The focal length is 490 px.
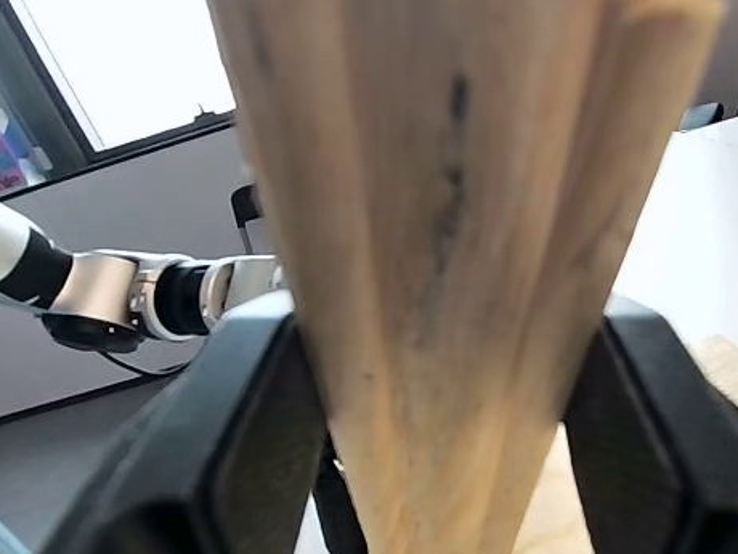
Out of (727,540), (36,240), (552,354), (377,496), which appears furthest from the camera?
(36,240)

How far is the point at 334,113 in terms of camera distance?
0.058 m

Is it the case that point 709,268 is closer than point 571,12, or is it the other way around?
point 571,12

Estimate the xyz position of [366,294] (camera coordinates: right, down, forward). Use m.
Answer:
(0.000, 0.002, 0.066)

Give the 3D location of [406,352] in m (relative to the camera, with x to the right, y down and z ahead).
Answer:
(0.006, 0.011, 0.070)

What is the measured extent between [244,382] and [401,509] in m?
0.053

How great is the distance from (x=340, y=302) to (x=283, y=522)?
0.032 m

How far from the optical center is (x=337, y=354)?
73 millimetres

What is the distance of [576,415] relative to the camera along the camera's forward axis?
7.4 cm

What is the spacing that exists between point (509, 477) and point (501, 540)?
2.7 cm

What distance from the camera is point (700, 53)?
52 millimetres

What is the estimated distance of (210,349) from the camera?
68 mm

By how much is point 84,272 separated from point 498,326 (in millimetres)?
402

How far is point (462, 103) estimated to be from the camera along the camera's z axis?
0.054m

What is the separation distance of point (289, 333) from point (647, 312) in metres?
0.052

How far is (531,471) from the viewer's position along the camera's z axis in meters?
0.088

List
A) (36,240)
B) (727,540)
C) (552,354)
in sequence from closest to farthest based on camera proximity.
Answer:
(727,540)
(552,354)
(36,240)

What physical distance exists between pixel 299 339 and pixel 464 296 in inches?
0.99

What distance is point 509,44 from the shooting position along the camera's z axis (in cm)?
5.0

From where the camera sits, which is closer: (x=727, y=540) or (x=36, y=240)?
(x=727, y=540)

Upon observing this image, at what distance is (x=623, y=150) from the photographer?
56mm

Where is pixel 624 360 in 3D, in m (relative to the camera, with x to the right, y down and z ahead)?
(0.033, 0.011, 0.060)

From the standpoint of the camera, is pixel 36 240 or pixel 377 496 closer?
pixel 377 496
